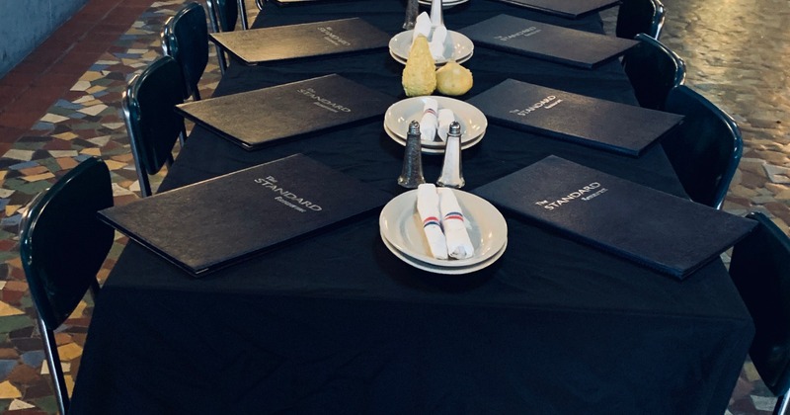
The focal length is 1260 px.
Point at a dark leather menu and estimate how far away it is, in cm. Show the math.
Location: (244, 211)
Edge pixels: (106, 221), (390, 196)
Apparent span = √((390 − 106)² + (221 − 196)²) = 285 px
Physical span ≈ 37.1 cm
Depth = focal length × physical span ÷ apparent span = 1260 × 37.1 ÷ 285 = 164.0 cm
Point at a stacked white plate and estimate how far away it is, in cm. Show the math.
Location: (416, 242)
Edge pixels: (379, 229), (507, 238)
Apparent span = √((507 − 379)² + (238 − 229)²) = 128 px
Physical span ≈ 16.3 cm
Depth = focal length × physical span ÷ apparent span = 1260 × 16.3 ÷ 128 = 160.5 cm
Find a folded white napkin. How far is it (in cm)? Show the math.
Location: (431, 219)
Edge pixels: (424, 183), (439, 258)
Apparent span = √((439 − 424)² + (258 − 183)²) = 76 px
Physical span ≈ 9.7 cm
Depth = focal length × physical span ÷ apparent span = 1260 × 9.7 ÷ 76 = 160.8 cm
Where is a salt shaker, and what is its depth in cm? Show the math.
Location: (412, 159)
Edge pixels: (410, 188), (415, 121)
Apparent span = √((415 − 410)² + (188 − 121)²) = 67 px
Physical span ≈ 9.2 cm
Depth = focal length × physical span ÷ apparent span = 1260 × 9.2 ÷ 67 = 173.0 cm
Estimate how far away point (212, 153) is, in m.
1.811
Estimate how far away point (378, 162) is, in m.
1.811
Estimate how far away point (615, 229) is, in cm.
164.0
